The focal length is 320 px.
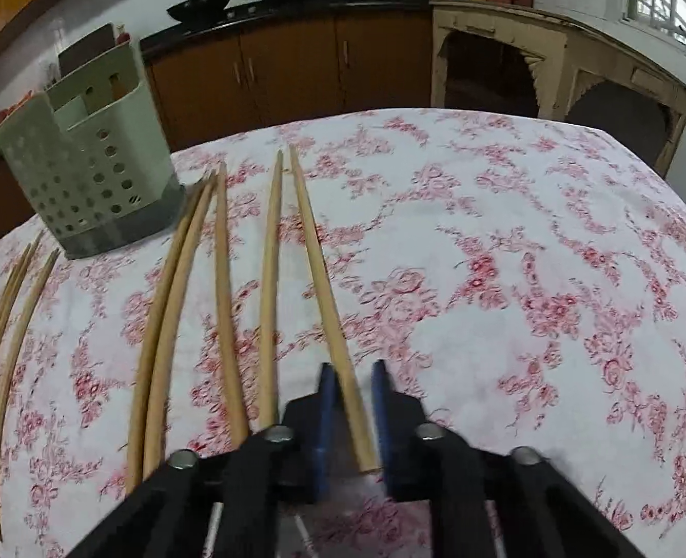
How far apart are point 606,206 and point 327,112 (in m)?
1.281

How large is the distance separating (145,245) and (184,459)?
0.189m

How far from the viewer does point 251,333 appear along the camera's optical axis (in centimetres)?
14.7

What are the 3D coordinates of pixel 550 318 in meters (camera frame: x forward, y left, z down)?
(0.140, -0.109, 0.019)

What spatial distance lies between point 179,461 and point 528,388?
0.136 meters

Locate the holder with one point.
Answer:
(87, 179)

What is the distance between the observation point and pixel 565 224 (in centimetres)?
18.9

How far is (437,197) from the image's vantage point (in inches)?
8.27

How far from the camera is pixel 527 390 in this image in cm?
11.7

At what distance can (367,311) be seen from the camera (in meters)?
0.151

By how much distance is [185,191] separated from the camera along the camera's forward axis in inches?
9.59

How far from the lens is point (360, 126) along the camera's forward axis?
0.297m

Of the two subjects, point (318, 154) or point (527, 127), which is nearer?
point (318, 154)

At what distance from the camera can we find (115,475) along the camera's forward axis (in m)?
0.098

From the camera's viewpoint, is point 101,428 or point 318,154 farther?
point 318,154

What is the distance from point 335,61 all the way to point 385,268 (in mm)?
1270

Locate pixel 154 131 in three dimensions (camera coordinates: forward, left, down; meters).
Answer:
(0.186, 0.140, -0.111)

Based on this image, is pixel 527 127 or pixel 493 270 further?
pixel 527 127
